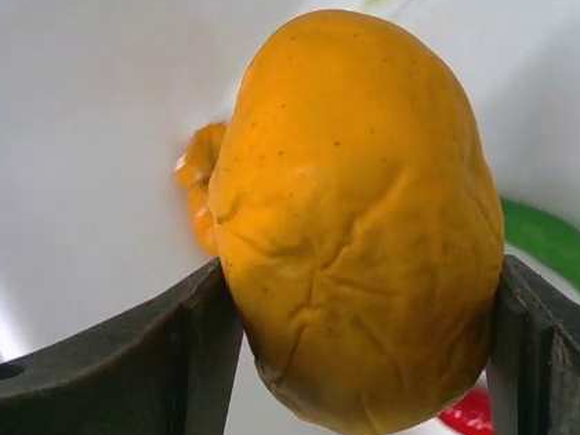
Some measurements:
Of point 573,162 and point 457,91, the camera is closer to point 457,91.
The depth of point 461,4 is 245 mm.
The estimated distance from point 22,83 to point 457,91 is 182 mm.
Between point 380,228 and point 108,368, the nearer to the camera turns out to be point 108,368.
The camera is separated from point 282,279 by 109 mm.
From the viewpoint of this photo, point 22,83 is 237 mm away.
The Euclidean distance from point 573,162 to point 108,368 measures 206 mm.
